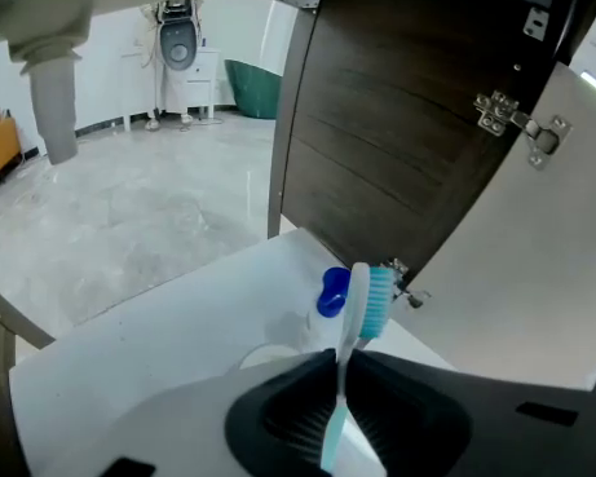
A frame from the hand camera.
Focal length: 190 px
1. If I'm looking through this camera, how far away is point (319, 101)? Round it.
33 centimeters
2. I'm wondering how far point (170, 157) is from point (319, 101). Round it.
137 centimeters
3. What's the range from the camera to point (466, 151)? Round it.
17 centimeters
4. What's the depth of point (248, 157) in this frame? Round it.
139 centimeters
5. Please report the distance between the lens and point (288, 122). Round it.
41 centimeters
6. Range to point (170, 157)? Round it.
126 centimeters
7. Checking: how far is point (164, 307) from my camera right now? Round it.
31 centimeters
